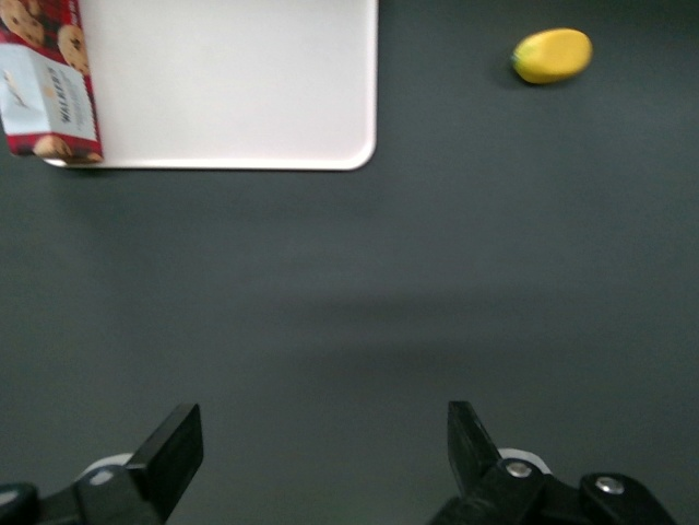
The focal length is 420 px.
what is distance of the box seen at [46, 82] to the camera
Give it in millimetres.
392 millimetres
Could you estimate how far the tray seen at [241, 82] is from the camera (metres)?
0.462 metres
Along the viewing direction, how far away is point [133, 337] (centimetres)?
50.7 centimetres
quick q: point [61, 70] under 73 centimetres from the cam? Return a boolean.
true
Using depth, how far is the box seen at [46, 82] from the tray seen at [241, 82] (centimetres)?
18.0 centimetres
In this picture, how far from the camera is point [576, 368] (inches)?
22.3 inches
